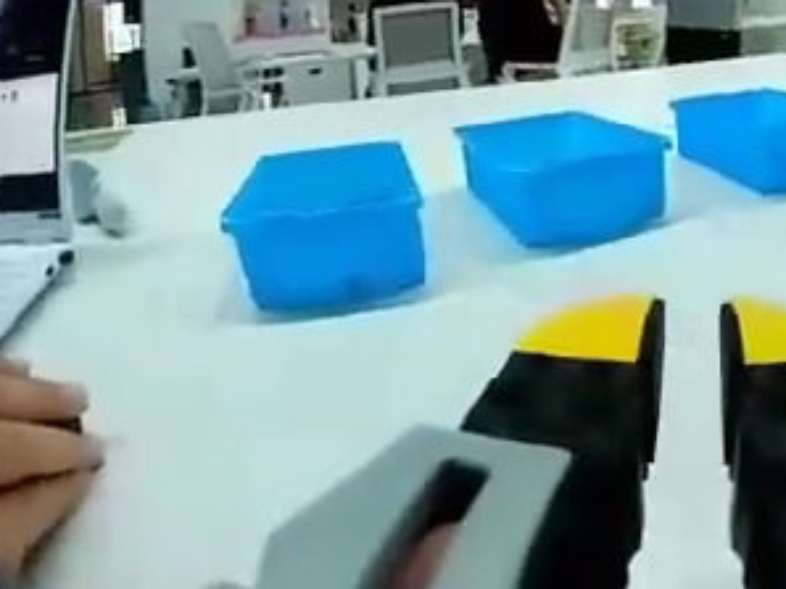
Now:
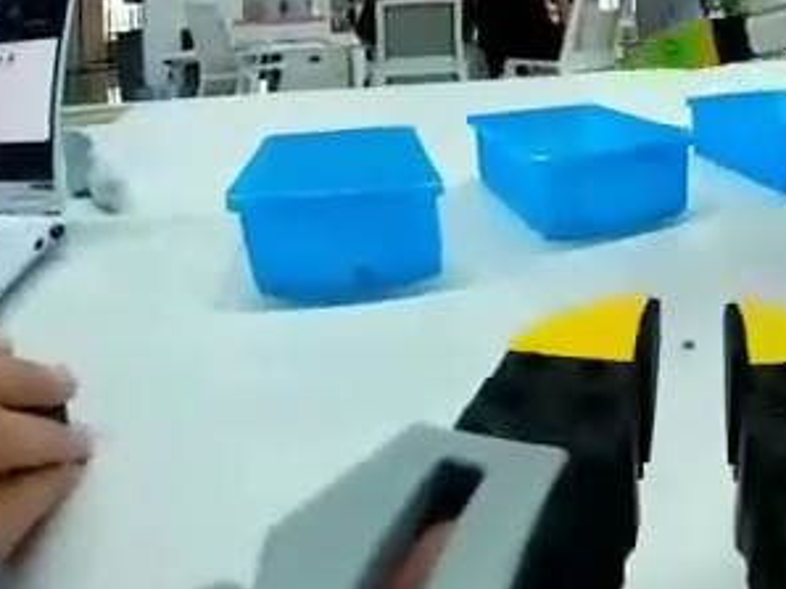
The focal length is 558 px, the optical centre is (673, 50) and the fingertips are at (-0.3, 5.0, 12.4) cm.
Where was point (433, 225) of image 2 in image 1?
[417, 238]
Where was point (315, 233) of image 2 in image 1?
[306, 249]
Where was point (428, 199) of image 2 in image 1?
[411, 213]
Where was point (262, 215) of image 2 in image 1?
[255, 234]
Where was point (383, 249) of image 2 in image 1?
[371, 262]
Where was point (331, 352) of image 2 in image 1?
[323, 361]
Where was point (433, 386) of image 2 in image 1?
[430, 391]
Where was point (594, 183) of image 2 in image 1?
[576, 190]
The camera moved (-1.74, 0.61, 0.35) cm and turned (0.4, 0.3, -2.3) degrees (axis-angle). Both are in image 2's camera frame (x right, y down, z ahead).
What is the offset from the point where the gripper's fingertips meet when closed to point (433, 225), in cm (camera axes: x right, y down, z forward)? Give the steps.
In image 1: (417, 238)
Lens distortion: too large to triangulate
Depth ≈ 26.3 cm
Right of the camera ≈ -12.6 cm
Down from the camera ≈ 9.2 cm
Offset = (right, down, depth) − fingertips = (-12.6, 9.2, 26.3) − (-0.3, 5.0, 12.4) = (-12.3, 4.2, 13.9) cm
Between the fingers? no
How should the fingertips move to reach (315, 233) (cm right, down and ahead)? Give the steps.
In image 1: (306, 249)
Lens distortion: too large to triangulate
Depth ≈ 22.5 cm
Right of the camera ≈ -17.9 cm
Down from the camera ≈ 9.1 cm
Offset = (right, down, depth) − fingertips = (-17.9, 9.1, 22.5) − (-0.3, 5.0, 12.4) = (-17.6, 4.1, 10.1) cm
Between the fingers? no
